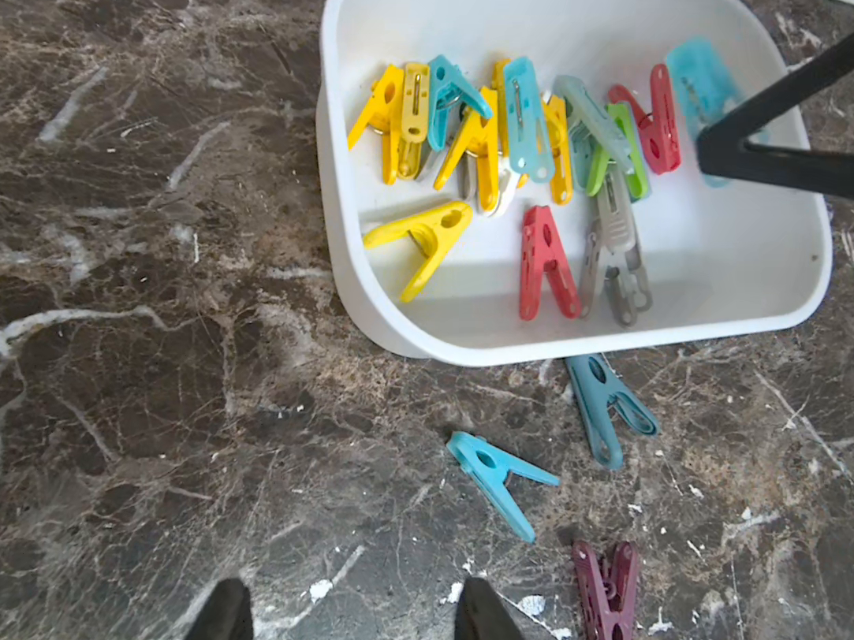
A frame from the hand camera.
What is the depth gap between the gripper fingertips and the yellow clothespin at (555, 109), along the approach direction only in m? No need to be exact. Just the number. 0.24
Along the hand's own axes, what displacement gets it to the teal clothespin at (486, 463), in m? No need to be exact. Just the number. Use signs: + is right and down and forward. (0.06, 0.08, 0.13)
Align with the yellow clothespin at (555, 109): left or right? right
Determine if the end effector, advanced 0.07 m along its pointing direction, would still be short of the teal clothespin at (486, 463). Yes
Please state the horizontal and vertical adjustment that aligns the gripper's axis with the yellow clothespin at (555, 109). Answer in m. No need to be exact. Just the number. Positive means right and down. (0.11, -0.05)
